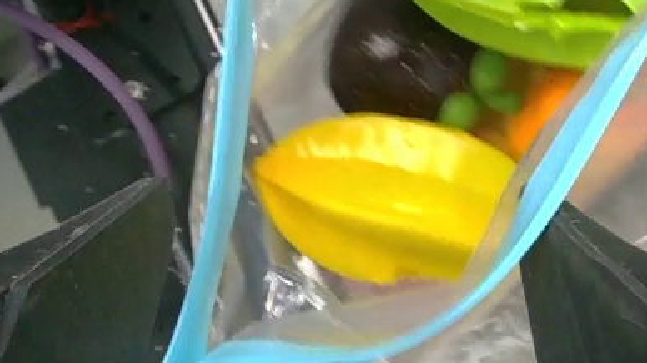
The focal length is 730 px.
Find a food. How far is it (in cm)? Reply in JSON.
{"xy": [401, 60], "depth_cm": 26.6}
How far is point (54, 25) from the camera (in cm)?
39.0
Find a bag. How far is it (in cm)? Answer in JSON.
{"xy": [466, 64], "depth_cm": 26.5}
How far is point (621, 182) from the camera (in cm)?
36.5
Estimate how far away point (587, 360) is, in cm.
10.2
